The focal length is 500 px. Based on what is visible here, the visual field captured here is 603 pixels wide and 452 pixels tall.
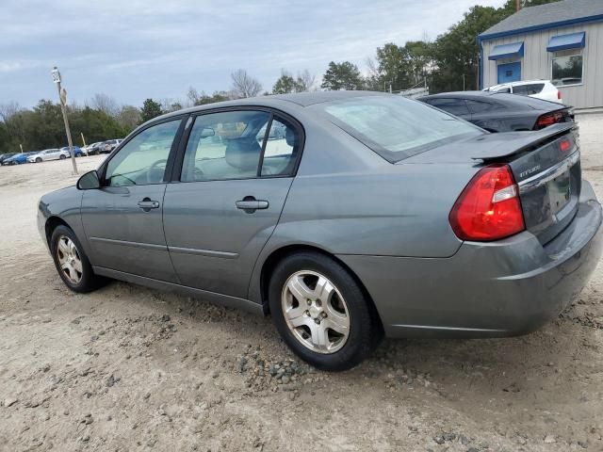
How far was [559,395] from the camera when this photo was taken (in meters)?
2.45

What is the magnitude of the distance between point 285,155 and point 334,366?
1.22 metres

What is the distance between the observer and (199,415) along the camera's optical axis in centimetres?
259

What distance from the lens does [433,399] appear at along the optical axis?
254 cm

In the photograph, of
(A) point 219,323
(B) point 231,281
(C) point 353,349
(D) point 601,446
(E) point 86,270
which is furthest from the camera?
(E) point 86,270

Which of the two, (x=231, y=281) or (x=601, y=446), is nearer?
(x=601, y=446)

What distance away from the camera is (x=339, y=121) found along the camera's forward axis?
9.23 feet

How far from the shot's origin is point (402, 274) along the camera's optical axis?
7.68ft

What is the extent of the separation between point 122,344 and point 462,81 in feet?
142

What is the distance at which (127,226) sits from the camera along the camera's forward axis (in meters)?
3.72

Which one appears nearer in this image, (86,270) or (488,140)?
(488,140)

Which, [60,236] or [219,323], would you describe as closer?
[219,323]

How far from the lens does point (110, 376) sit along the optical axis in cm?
308

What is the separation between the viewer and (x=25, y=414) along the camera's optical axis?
109 inches

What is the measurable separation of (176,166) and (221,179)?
484 mm

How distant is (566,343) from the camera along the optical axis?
2904 millimetres

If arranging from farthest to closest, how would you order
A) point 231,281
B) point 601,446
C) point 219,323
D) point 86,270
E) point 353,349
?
point 86,270 > point 219,323 > point 231,281 > point 353,349 > point 601,446

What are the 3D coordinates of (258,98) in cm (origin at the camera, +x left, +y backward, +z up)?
(28, -326, 83)

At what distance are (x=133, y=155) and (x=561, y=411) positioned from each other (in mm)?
3317

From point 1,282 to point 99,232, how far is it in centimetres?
211

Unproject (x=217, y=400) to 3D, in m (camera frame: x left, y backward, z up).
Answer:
(0.46, -2.71, -0.95)

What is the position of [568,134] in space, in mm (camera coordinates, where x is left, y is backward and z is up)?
(-1490, -2783, 513)

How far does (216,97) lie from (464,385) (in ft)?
173
